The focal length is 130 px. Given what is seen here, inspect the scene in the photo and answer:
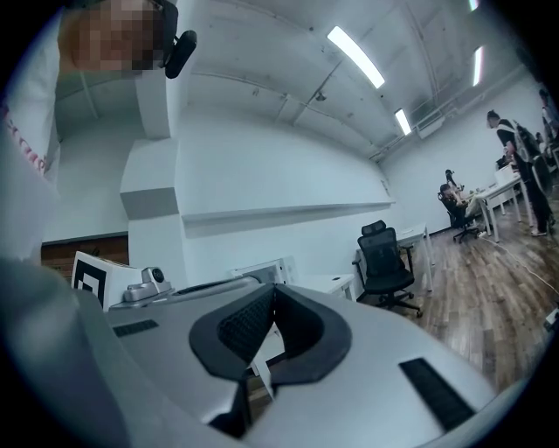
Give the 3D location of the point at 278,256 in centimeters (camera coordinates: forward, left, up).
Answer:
(129.1, -0.2, -36.6)

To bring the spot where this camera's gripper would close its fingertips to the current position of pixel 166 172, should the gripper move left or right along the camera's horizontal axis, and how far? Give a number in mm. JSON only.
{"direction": "left", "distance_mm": 786}

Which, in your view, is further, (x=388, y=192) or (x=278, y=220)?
(x=388, y=192)

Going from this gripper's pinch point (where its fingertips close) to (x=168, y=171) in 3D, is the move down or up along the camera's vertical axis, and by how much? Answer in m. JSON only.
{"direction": "up", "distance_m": 0.397}

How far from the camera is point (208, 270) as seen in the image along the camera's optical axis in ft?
3.19

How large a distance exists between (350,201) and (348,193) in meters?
0.16

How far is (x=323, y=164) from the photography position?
200.3 centimetres

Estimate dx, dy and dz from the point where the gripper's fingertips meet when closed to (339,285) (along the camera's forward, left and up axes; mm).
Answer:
(659, -409, -375)

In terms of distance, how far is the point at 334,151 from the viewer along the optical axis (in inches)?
95.39

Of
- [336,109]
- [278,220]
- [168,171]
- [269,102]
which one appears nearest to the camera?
[168,171]

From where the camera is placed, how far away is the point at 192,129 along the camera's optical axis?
1144 mm

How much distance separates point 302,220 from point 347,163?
1.93m

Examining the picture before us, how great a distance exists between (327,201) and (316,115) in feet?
5.69

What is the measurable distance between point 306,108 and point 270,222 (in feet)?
6.34

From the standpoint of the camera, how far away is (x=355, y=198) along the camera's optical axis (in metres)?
2.11

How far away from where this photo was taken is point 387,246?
1.39 metres

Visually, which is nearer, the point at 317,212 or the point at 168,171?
the point at 168,171

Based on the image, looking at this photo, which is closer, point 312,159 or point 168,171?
point 168,171

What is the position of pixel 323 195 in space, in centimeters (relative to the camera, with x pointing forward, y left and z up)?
(169.4, -61.1, 33.0)

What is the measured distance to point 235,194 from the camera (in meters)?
1.14

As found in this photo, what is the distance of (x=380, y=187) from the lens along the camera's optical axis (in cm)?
310.5

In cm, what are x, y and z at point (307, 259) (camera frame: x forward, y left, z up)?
(143.0, -32.7, -44.1)

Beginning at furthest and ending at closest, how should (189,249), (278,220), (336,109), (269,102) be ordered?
(336,109) → (269,102) → (278,220) → (189,249)

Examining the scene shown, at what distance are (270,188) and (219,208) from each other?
1.815 ft

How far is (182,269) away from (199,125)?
1521 mm

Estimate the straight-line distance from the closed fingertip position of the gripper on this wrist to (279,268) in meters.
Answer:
0.84

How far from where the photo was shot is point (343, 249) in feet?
5.79
